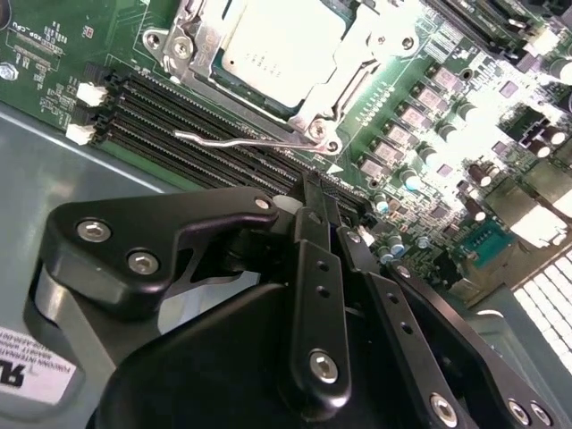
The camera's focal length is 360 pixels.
Depth to the spot at pixel x=422, y=319, please. [mm] -> 105 mm
Depth to the spot at pixel x=561, y=135, please. [mm] -> 163 mm
Depth to the spot at pixel x=489, y=16, please. [mm] -> 144 mm
Depth to the spot at pixel x=501, y=340, please. [mm] -> 168 mm
Depth to the spot at pixel x=462, y=416, please. [mm] -> 66 mm
Depth to the spot at pixel x=97, y=291, please. [mm] -> 68 mm
Say the depth of the spot at pixel x=198, y=358. [mm] -> 64 mm
what is distance between the spot at pixel x=422, y=319 and the spot at pixel x=198, y=358
[mm] -> 70 mm
